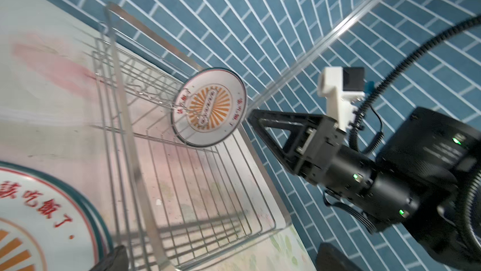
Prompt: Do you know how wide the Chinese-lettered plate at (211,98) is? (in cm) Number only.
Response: 18.0

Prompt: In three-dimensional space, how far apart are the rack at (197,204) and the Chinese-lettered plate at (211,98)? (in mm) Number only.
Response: 213

